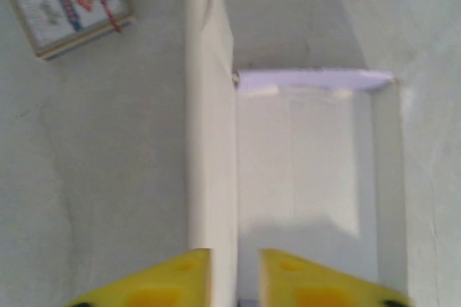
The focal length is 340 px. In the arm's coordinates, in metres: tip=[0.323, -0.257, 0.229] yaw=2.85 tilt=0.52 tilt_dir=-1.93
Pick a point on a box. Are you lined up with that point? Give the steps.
Box: at (295, 160)
Spot straight below the gripper: (225, 195)
Gap right in the picture ≈ 0.063 m
Gap up in the picture ≈ 0.030 m
Picture right, in the arm's axes = (cos(yaw), sin(yaw)) = (cos(2.85), sin(2.85)) = (-0.958, 0.287)
Picture up, in the arm's axes = (-sin(yaw), cos(yaw)) = (-0.287, -0.958)
Move = gap right * picture right + gap up * picture up = 0.063 * (-0.958, 0.287) + 0.030 * (-0.287, -0.958) = (-0.069, -0.011) m
New position = tip + move = (0.323, -0.257) + (-0.069, -0.011) = (0.254, -0.268) m
Length of the move = sqrt((-0.069)^2 + (-0.011)^2) = 0.070 m
Lined up (within 0.02 m)? 0.070 >= 0.02, so no
